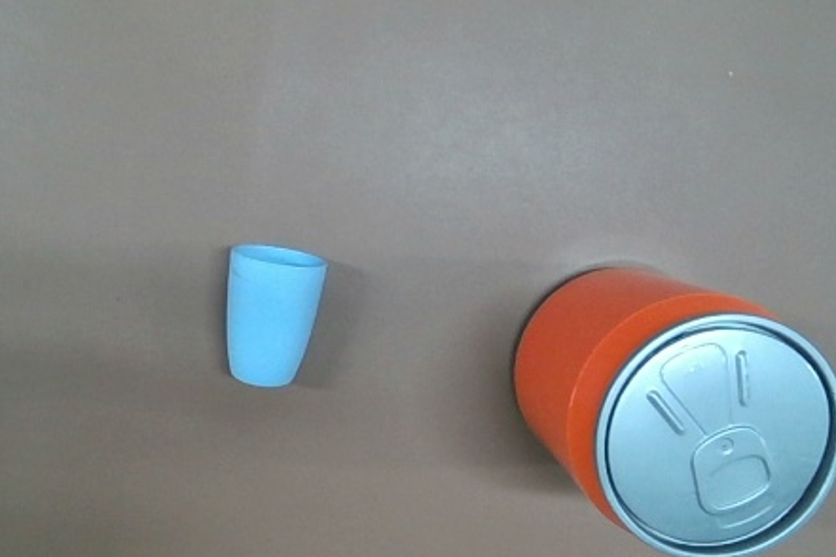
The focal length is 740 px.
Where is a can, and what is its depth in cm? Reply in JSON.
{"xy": [692, 412], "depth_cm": 46.9}
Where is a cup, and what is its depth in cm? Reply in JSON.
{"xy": [275, 283], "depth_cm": 57.4}
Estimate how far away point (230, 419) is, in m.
0.665
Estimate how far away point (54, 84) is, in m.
0.603
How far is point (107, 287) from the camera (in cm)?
63.8
